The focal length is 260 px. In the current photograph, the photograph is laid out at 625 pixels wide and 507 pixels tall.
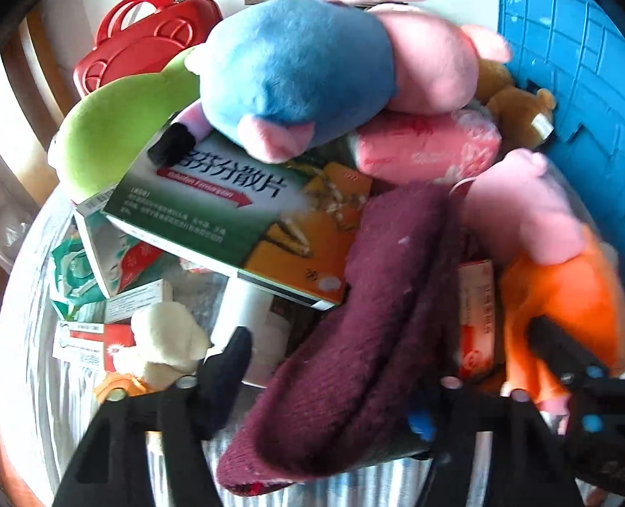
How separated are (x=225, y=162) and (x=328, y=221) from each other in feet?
0.234

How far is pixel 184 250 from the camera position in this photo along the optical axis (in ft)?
0.389

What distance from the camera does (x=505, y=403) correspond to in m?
0.058

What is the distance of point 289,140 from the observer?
4.06 inches

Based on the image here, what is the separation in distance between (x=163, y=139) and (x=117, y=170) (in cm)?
6.8

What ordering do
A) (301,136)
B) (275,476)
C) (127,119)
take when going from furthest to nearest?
(127,119) > (301,136) > (275,476)

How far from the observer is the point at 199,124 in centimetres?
13.4

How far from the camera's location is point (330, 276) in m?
0.125

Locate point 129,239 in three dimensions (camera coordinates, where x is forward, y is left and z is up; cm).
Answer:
(15.5, 13.6, 1.2)

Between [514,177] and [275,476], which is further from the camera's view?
[514,177]

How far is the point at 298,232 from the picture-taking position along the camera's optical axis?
0.132 metres

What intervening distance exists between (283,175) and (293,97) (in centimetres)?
5.6

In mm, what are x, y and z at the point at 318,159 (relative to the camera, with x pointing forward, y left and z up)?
(157, -4, 61)

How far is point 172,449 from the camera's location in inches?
1.64

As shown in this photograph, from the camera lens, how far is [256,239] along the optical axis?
0.410 ft

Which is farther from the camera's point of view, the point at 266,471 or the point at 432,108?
the point at 432,108

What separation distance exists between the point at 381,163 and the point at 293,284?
0.314ft

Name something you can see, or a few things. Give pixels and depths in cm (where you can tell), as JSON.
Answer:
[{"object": "red case", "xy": [150, 39]}, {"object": "green plush", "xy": [121, 126], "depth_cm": 13.7}, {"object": "green medicine box", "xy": [234, 209], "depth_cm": 12.9}, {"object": "blue crate", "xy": [587, 89]}, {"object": "maroon knit hat", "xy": [367, 317]}]
